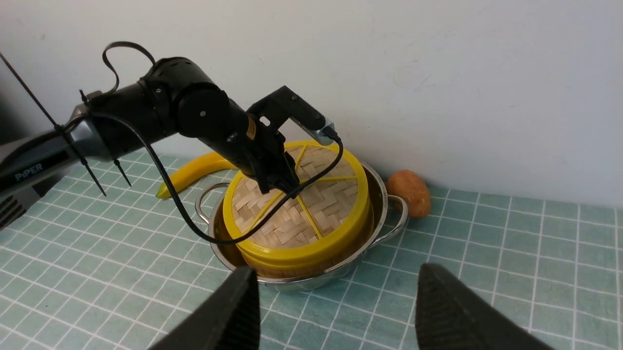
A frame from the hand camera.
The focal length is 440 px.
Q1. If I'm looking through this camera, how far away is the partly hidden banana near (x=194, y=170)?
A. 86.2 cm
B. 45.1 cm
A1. A.

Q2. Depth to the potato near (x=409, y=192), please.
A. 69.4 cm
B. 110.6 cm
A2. A.

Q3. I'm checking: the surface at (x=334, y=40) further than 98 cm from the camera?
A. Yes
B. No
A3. B.

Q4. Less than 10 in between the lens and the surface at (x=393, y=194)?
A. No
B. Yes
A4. A.

